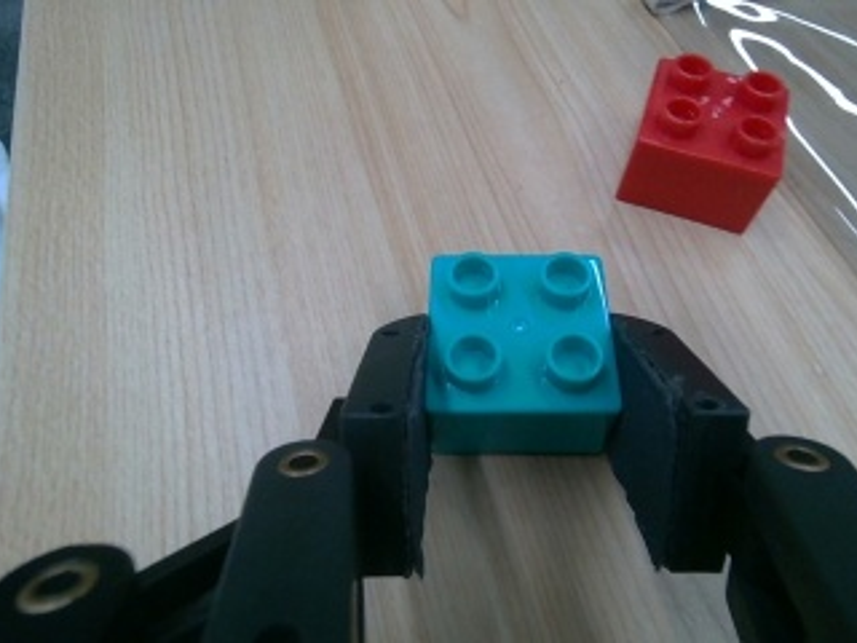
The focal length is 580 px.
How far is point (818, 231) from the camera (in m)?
0.138
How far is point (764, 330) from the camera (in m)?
0.124
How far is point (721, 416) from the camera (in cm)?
6.8
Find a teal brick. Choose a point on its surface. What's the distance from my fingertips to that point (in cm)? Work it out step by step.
Where the fingertips would meet: pixel (516, 366), depth ~ 11.2 cm
Teal brick: pixel (520, 387), depth ~ 8.7 cm
Forward = object depth - fingertip depth = 8.7 - 11.2 = -2.5 cm
Right of the fingertips ~ -0.1 cm
Down from the fingertips ~ 0.1 cm
Total distance = sqrt(forward**2 + right**2 + down**2) = sqrt((-2.5)**2 + (-0.1)**2 + 0.1**2) = 2.5 cm
